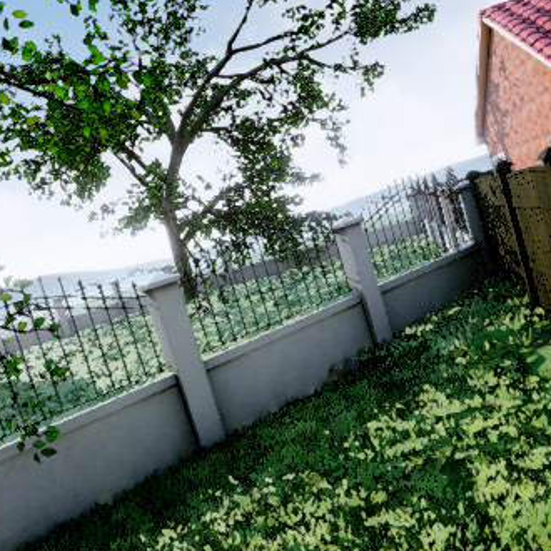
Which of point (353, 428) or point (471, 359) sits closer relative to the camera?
point (353, 428)

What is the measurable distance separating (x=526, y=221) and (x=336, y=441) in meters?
4.40

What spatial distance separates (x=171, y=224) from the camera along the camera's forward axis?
90.1 feet

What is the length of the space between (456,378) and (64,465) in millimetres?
5276

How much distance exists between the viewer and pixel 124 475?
715cm

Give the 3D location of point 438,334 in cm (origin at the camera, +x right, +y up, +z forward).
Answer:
(282, -102, 911)

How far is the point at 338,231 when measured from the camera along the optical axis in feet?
31.4

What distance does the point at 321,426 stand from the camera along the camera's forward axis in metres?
7.17

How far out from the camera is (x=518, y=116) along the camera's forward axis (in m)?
15.5

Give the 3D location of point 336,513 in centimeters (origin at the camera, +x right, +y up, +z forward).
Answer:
(58, -221, 500)

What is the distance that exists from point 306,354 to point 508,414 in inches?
142

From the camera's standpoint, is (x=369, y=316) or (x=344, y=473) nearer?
(x=344, y=473)

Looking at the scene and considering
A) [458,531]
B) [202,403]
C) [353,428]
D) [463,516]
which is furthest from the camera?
[202,403]

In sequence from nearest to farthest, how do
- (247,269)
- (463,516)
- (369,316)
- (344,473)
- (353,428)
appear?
(463,516)
(344,473)
(353,428)
(369,316)
(247,269)

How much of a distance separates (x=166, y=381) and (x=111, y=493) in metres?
1.54

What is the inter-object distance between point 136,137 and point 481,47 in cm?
1255

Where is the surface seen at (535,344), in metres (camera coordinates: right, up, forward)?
(3.64, -0.97, 7.34)

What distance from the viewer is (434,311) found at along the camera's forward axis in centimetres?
1063

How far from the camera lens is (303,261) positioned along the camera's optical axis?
30354 mm

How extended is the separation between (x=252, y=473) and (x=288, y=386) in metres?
2.44

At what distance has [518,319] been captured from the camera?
8516 mm

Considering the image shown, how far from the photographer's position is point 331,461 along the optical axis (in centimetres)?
613
